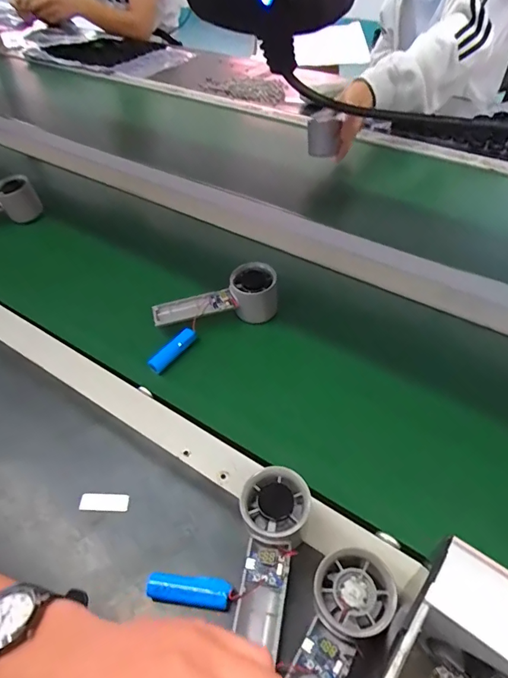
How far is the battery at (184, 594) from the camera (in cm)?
37.2
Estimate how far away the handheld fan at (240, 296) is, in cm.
57.6
